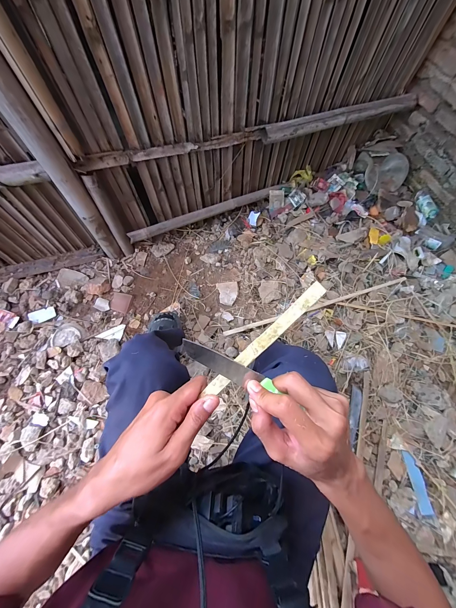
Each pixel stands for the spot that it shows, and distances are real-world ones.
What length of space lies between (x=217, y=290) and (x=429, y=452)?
1.007 meters

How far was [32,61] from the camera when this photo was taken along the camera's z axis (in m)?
0.579

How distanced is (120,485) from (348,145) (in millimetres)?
1640

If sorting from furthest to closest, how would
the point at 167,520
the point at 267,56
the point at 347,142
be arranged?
the point at 347,142 > the point at 267,56 > the point at 167,520

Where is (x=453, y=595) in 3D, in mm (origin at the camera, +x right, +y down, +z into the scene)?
(681, 880, 740)

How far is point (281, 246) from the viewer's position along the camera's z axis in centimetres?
119.0

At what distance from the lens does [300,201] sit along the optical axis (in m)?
1.262

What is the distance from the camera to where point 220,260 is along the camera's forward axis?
1169 mm

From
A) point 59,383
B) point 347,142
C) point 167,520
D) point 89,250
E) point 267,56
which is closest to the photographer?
point 167,520

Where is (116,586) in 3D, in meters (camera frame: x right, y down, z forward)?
(-0.114, 0.289, 0.251)

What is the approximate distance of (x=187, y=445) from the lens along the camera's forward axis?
9.64 inches

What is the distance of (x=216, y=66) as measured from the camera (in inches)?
29.53

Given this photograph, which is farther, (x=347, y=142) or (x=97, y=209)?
(x=347, y=142)

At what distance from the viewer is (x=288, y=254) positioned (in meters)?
1.177

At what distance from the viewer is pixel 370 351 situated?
101.5 cm

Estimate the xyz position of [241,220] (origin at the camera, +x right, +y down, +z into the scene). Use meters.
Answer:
(0.072, -0.435, 1.280)

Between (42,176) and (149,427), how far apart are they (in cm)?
90.3

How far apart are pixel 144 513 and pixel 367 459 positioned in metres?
0.854

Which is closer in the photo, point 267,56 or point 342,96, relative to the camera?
point 267,56

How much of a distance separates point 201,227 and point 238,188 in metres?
0.260

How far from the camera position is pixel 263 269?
112.9 centimetres

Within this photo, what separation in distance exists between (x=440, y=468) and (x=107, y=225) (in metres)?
1.555
